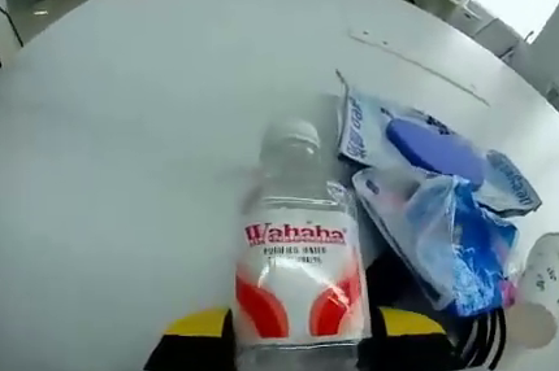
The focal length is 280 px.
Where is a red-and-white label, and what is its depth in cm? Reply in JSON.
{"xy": [300, 282], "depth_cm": 9.0}
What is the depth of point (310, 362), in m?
0.078
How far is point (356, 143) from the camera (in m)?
0.191
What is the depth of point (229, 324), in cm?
9.5
